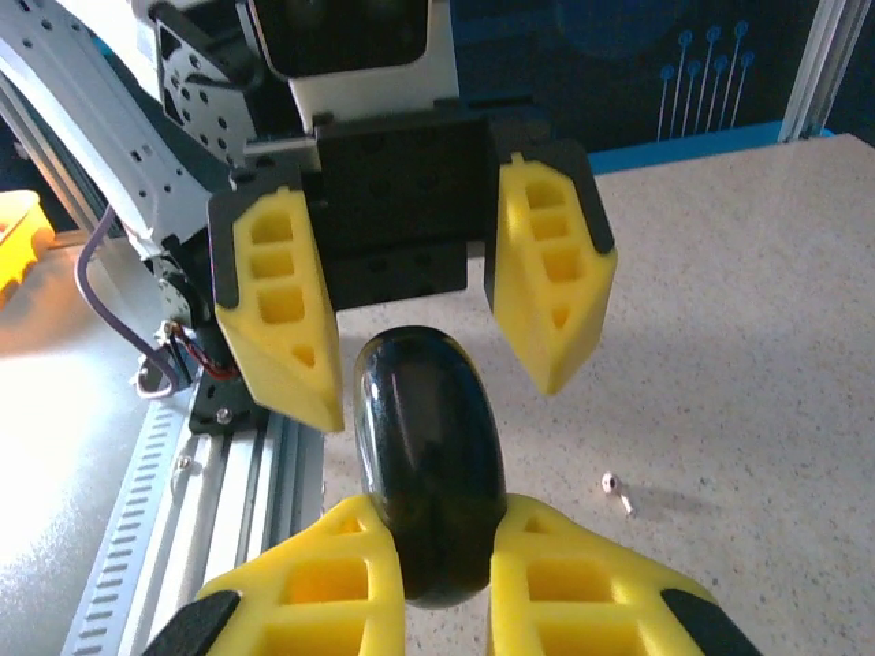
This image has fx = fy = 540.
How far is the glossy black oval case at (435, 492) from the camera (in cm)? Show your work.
Physical size ≈ 4.4 cm
Edges: (412, 326), (451, 604)
Size in pixels = sqrt((451 - 412)^2 + (604 - 326)^2) = 281 px
Depth = focal length * physical size / size in pixels = 540 * 4.4 / 281 = 8.5 cm
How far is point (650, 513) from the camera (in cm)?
37.0
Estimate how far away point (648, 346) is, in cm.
48.2
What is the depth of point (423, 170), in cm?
16.9
